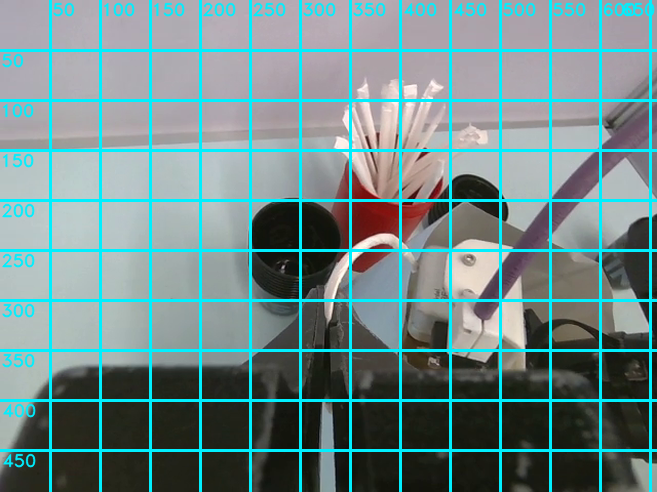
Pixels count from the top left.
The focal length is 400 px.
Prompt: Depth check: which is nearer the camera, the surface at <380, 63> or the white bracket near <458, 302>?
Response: the white bracket near <458, 302>

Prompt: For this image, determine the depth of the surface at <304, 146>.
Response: 25 in

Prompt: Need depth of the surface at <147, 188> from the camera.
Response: 21 in

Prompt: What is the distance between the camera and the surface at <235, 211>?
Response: 21 in

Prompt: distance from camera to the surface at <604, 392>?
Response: 7 in

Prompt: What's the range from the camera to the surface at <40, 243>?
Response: 18 in

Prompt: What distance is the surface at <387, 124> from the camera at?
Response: 17 in

